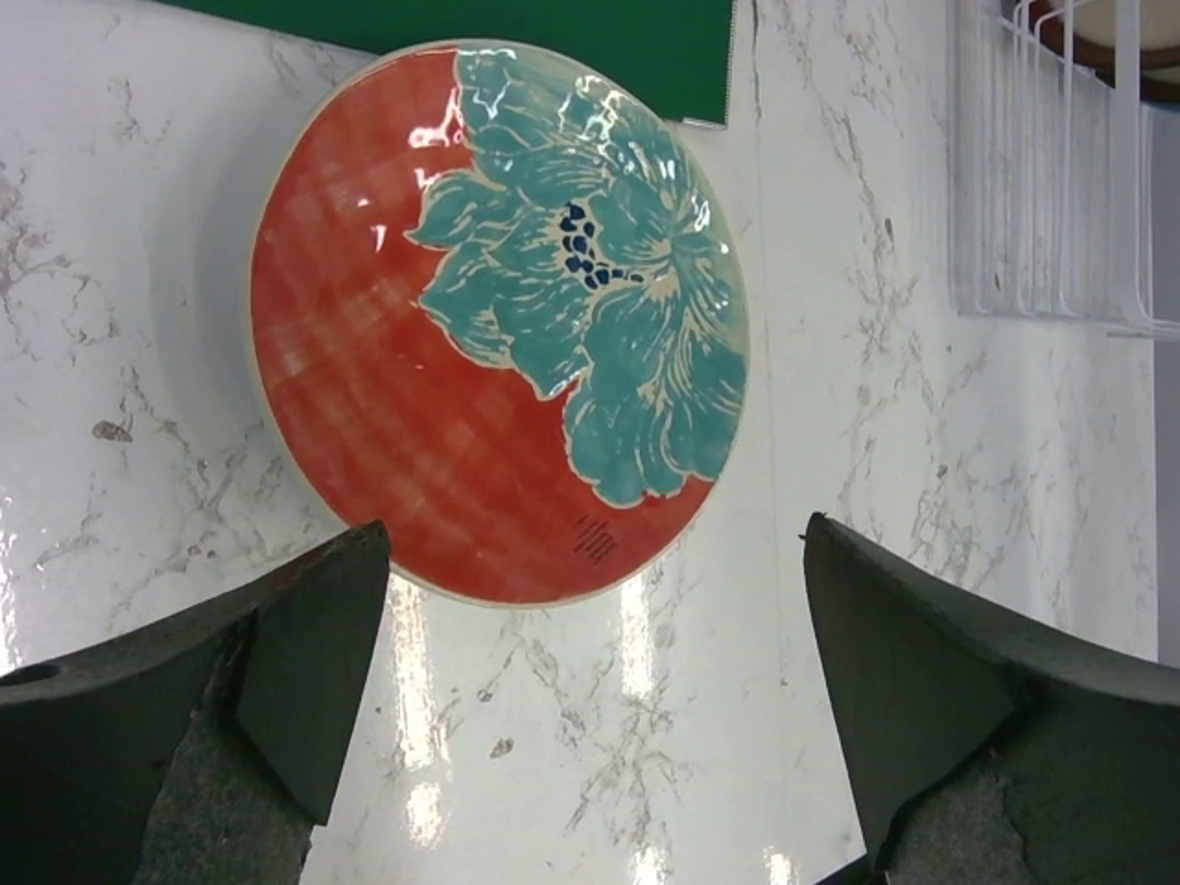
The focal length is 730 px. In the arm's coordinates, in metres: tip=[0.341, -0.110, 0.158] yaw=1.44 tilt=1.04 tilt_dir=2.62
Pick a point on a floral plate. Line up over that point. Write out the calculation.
Floral plate: pixel (498, 314)
Spot straight below the gripper: (403, 511)
Gap right in the image ≈ 0.039 m
Gap up in the image ≈ 0.077 m
Image right, in the arm's axes = (cos(yaw), sin(yaw)) = (cos(1.44), sin(1.44)) = (0.130, 0.991)
Image up, in the arm's axes = (-sin(yaw), cos(yaw)) = (-0.991, 0.130)
Move = gap right × image right + gap up × image up = 0.039 × (0.130, 0.991) + 0.077 × (-0.991, 0.130) = (-0.071, 0.049) m
New position = tip + move = (0.341, -0.110) + (-0.071, 0.049) = (0.270, -0.061) m
Distance to move = √((-0.071)² + 0.049²) = 0.086 m
Already lined up (within 0.02 m)? 0.086 ≥ 0.02, so no
